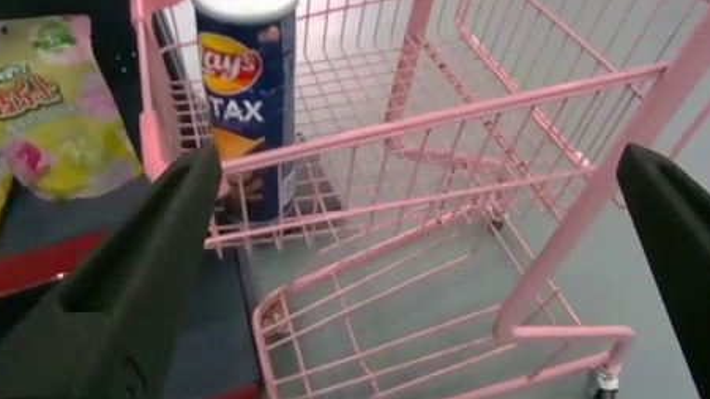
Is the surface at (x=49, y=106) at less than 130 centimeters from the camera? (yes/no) yes
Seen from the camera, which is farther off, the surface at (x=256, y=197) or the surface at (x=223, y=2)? the surface at (x=256, y=197)
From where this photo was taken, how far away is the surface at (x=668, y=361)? 98.9 centimeters
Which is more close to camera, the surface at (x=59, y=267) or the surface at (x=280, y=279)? the surface at (x=59, y=267)
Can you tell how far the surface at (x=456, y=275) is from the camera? 109.0 centimeters
